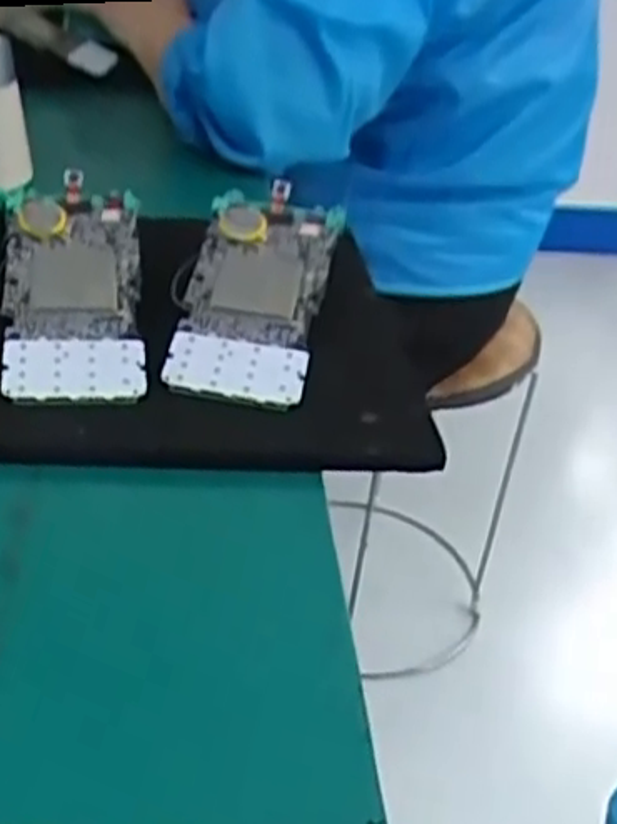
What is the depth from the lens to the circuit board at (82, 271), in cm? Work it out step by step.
Edges: (71, 168), (71, 402)
Real size across the line of sight ≈ 11.3 cm
Size in the image = 402 - 168 = 234 px
Focal length ≈ 960 px
Distance from the camera = focal length × real size / size in the image = 960 × 11.3 / 234 = 46.4 cm
